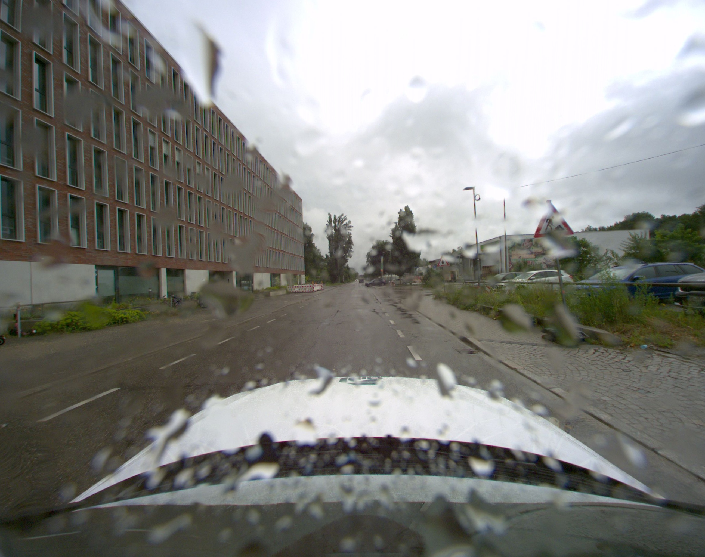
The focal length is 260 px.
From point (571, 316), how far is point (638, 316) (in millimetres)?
1185

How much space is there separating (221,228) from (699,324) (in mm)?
33405

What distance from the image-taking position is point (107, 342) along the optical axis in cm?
822

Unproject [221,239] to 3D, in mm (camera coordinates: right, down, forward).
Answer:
(-15174, -4147, 29476)

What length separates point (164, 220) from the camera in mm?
21537

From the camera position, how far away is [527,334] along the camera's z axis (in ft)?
21.1

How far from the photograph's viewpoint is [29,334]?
9.48 m

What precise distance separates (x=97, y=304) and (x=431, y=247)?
815 inches

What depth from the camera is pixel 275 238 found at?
45719 mm

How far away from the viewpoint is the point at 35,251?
1316 centimetres

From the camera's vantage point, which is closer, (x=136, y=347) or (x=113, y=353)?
(x=113, y=353)

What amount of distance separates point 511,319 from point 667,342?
3393 millimetres

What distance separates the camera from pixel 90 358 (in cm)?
622

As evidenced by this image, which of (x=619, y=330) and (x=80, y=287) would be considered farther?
(x=80, y=287)

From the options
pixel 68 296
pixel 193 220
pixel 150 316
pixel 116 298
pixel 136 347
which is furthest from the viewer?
pixel 193 220

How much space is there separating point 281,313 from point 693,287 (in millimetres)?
15168

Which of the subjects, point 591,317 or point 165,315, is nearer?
point 591,317

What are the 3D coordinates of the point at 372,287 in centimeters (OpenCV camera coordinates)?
(311, 215, 5440)

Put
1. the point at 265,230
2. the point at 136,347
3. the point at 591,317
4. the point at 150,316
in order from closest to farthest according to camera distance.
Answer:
the point at 591,317 < the point at 136,347 < the point at 150,316 < the point at 265,230

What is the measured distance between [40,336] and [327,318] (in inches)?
406

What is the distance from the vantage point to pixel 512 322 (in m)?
7.92

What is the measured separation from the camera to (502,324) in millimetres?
8070

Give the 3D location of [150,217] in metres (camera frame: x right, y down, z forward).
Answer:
(-15.80, -4.48, 20.15)
